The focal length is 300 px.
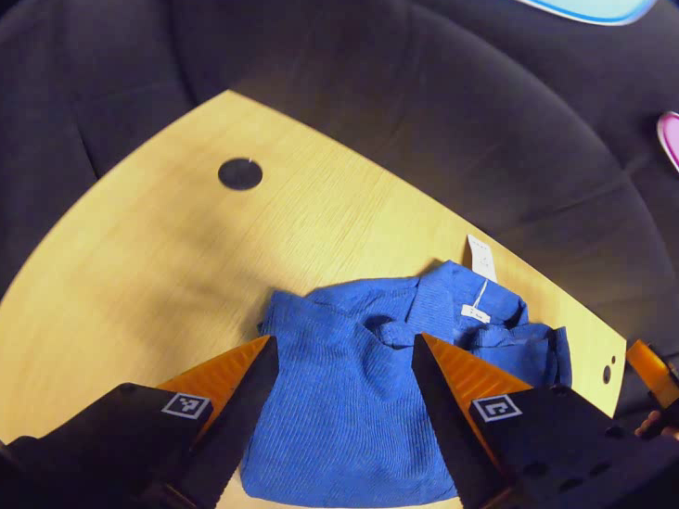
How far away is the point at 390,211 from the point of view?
40.9cm

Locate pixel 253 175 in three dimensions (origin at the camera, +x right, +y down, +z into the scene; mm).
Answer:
(-117, -120, 377)

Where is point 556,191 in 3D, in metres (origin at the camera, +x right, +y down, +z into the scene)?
(0.272, -0.087, 0.293)

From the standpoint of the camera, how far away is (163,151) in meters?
0.350

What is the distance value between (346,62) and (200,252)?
296mm

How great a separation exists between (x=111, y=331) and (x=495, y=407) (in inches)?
14.29

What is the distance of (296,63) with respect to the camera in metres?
0.275

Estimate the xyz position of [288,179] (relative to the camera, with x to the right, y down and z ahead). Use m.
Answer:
(-0.070, -0.116, 0.390)

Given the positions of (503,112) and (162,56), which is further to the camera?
(162,56)

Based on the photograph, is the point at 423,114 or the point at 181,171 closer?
the point at 423,114

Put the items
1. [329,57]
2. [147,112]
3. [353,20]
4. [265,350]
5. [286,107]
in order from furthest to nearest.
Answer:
[147,112]
[286,107]
[329,57]
[353,20]
[265,350]

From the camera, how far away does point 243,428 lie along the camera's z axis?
0.091 metres

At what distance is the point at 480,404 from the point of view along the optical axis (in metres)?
0.076

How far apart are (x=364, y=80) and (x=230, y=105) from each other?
219 millimetres

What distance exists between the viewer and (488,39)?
0.571 ft

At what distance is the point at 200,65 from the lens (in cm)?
30.8

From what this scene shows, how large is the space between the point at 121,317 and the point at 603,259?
0.686m

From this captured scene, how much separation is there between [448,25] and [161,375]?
1.589 ft

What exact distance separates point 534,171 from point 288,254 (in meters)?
0.322

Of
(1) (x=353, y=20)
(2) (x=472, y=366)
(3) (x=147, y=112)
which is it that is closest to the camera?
(2) (x=472, y=366)

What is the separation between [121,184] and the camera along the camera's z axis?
0.315m

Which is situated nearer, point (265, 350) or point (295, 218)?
point (265, 350)

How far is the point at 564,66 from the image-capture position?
0.157m
